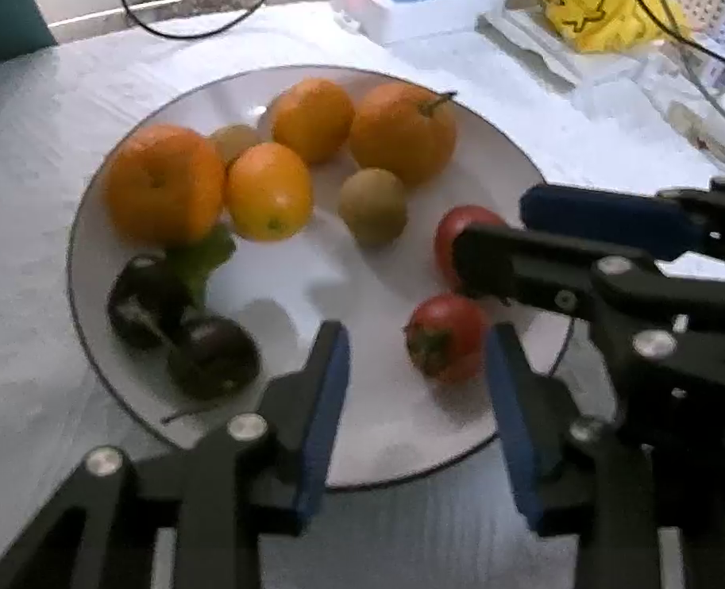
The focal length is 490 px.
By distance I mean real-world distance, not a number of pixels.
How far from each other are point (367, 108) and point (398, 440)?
0.120 meters

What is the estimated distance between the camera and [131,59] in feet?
0.789

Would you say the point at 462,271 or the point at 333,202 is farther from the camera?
the point at 333,202

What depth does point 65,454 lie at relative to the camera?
131 millimetres

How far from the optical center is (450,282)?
168 millimetres

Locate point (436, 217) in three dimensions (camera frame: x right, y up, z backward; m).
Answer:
(0.029, 0.031, -0.191)

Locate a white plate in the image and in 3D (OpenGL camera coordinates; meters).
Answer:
(495,179), at (0.055, 0.046, -0.190)

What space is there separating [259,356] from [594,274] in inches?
3.78

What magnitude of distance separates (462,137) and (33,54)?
0.276 meters

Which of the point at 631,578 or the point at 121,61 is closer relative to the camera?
the point at 631,578

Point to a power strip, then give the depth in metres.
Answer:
(407, 1), 0.256 metres

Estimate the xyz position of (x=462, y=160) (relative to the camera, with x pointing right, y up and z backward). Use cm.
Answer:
(4.2, 5.6, -19.7)

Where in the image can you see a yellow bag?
(599, 14)

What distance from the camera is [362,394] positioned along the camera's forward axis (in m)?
0.152

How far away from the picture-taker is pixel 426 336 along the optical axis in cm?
13.9

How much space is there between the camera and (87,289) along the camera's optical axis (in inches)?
5.36

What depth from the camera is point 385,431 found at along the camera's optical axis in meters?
0.140

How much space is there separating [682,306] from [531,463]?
39mm

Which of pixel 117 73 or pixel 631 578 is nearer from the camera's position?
pixel 631 578

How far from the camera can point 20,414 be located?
0.134 m
